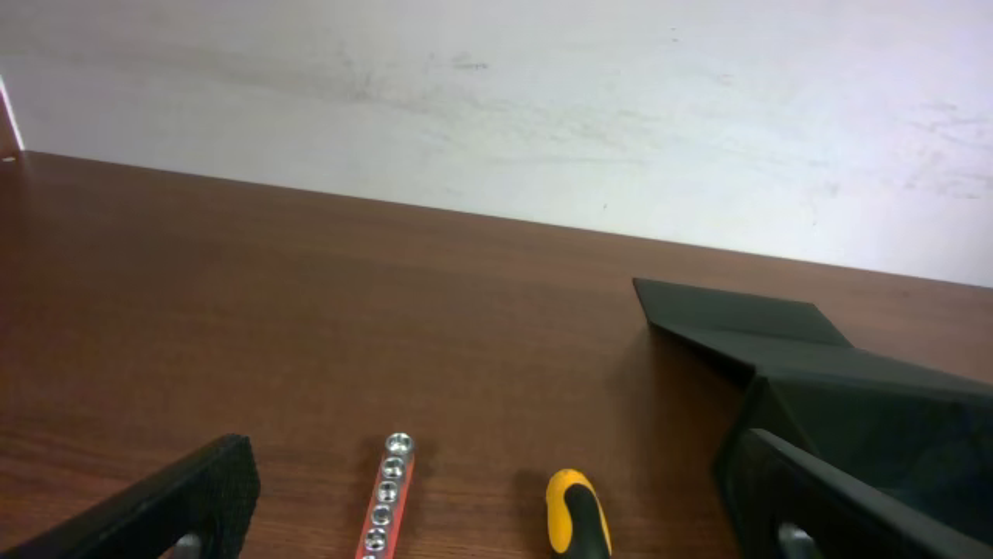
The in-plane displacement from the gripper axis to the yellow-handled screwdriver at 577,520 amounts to 3.9cm to the right and 13.9cm down.
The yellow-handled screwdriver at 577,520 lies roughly 17.3cm from the fingertips.
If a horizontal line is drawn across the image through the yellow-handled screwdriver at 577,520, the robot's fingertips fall above it.
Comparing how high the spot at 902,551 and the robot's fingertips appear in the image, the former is lower.
